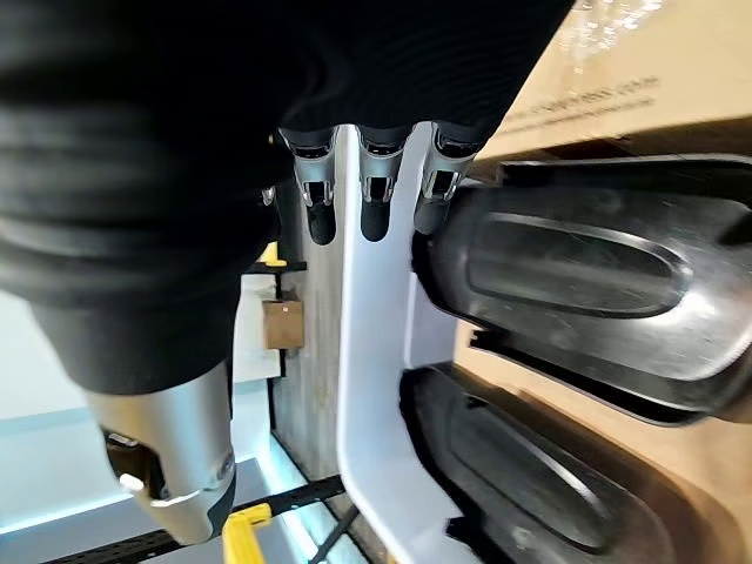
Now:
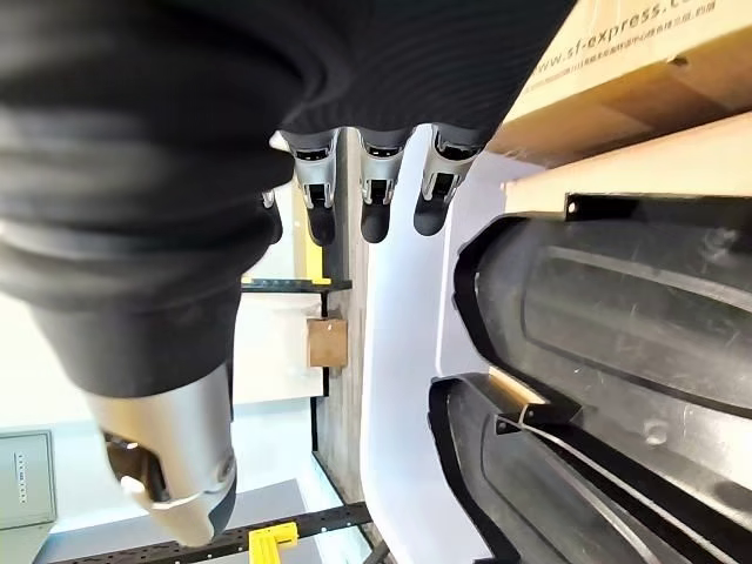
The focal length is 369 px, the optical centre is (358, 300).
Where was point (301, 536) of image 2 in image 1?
[273, 515]
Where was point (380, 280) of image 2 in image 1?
[354, 280]
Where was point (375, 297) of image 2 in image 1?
[350, 296]
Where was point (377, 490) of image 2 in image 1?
[355, 471]
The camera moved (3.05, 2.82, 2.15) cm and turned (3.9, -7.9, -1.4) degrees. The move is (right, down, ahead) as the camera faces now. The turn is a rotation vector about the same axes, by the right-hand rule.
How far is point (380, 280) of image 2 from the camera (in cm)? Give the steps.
Match in image 1: (354, 280)
Lens distortion: small
Corrected for the turn = (354, 280) rotated by (-3.9, 7.9, 1.4) degrees = (405, 306)
Shift in y = 306 - 280 = 26 px
Pixels from centre = 306 - 300 = 6 px
Depth = (focal length * move down - pixels from centre * move ahead) / shift = (369 * 2.82 - 6 * 2.15) / 26 = (1040.58 - 12.9) / 26 = 1027.68 / 26 = 39.5 cm
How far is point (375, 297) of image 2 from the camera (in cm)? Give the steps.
Match in image 1: (350, 296)
Lens distortion: small
Corrected for the turn = (350, 296) rotated by (-3.9, 7.9, 1.4) degrees = (401, 322)
Shift in x = 401 - 375 = 26 px
Pixels from centre = 401 - 358 = 43 px
Depth = (focal length * move right - pixels from centre * move ahead) / shift = (369 * 3.05 - 43 * 2.15) / 26 = (1125.45 - 92.45) / 26 = 1033 / 26 = 39.7 cm
